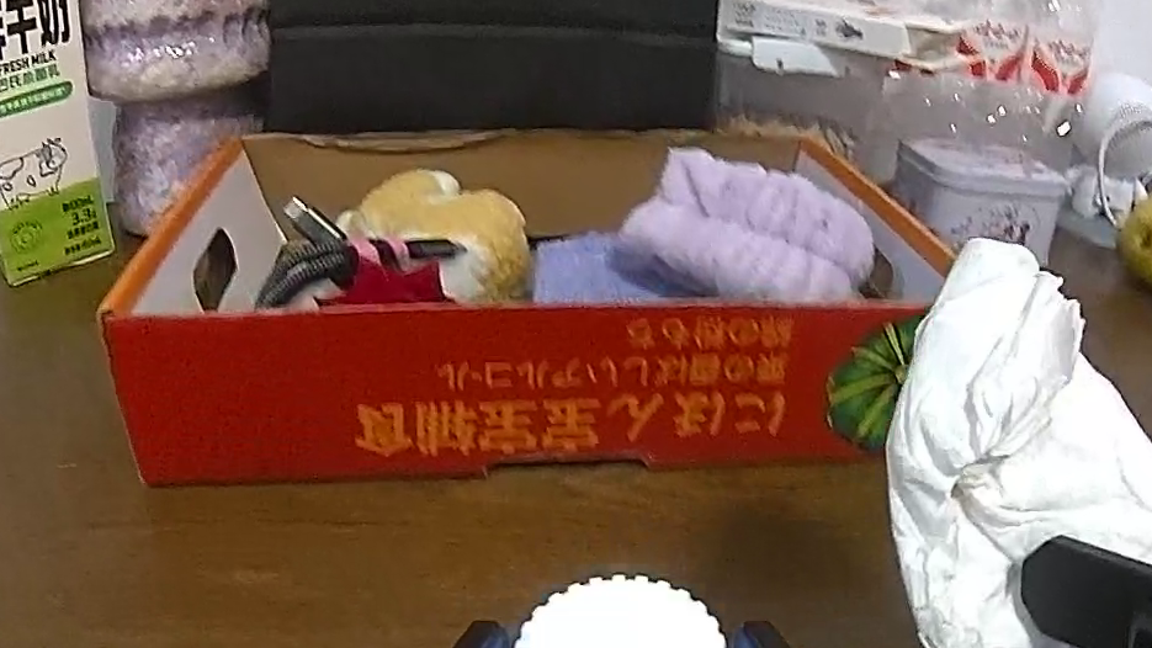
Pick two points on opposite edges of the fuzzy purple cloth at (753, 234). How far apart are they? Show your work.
Physical size ≈ 10.0 cm
Edges: (642, 205), (873, 265)
Size in pixels = sqrt((873 - 642)^2 + (265 - 205)^2) = 239 px
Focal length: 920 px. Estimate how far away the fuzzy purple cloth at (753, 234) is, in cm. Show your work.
Depth = focal length * physical size / size in pixels = 920 * 10.0 / 239 = 38.5 cm
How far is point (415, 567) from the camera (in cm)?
29.0
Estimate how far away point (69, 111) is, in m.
0.436
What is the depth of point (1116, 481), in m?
0.159
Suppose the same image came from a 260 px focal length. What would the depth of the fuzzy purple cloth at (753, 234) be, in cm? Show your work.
Depth = focal length * physical size / size in pixels = 260 * 10.0 / 239 = 10.9 cm
